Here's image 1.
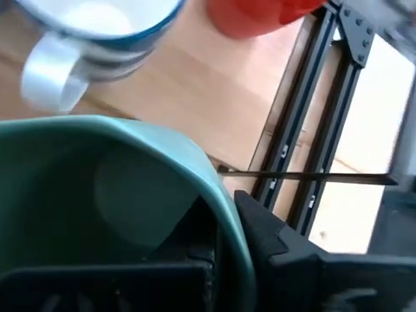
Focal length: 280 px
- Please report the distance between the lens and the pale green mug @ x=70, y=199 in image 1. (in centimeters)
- 12.7 centimetres.
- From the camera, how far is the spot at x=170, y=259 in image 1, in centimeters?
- 5.9 centimetres.
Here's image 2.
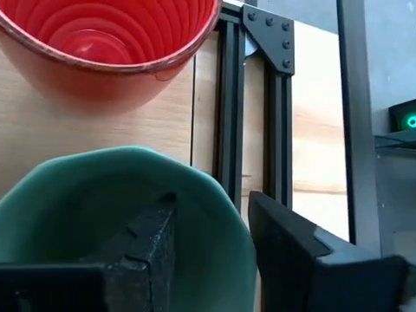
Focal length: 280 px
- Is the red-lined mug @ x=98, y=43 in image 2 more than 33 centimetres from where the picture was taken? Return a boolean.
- False
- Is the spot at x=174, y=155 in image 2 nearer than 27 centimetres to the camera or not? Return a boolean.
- True
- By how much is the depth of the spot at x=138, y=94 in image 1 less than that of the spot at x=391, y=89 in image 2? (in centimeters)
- 151.3 centimetres.
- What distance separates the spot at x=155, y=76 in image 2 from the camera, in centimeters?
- 9.7 centimetres.
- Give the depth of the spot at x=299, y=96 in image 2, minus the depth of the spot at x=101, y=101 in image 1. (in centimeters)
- 10.2 centimetres.
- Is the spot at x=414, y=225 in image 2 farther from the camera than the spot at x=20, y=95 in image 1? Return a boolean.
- True
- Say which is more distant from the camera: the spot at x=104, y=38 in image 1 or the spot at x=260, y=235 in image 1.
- The spot at x=104, y=38 in image 1.
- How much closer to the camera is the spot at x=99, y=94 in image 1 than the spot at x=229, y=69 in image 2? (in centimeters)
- 5.3 centimetres.
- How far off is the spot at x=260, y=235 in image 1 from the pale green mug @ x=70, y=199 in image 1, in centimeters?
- 9.6 centimetres.
